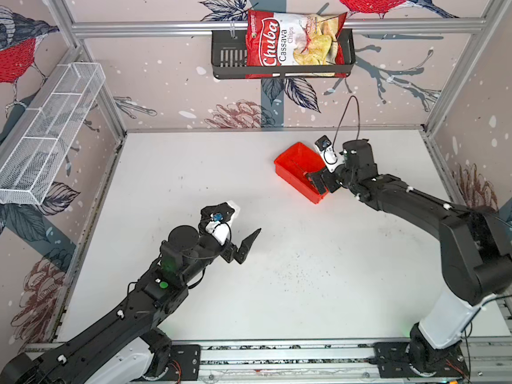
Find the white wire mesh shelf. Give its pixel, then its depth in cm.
(26, 178), 70.6 cm
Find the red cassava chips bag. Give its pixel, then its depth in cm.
(275, 38), 89.0 cm
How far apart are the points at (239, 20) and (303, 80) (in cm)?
30.5
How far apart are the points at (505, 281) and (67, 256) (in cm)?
104.3
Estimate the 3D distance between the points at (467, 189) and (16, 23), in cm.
135.9
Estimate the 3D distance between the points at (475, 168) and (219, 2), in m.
0.928
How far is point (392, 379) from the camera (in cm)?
73.2
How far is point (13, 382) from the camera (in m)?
0.413
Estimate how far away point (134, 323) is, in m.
0.527
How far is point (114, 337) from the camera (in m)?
0.498
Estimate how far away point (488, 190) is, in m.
0.964
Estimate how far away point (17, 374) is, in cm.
41.7
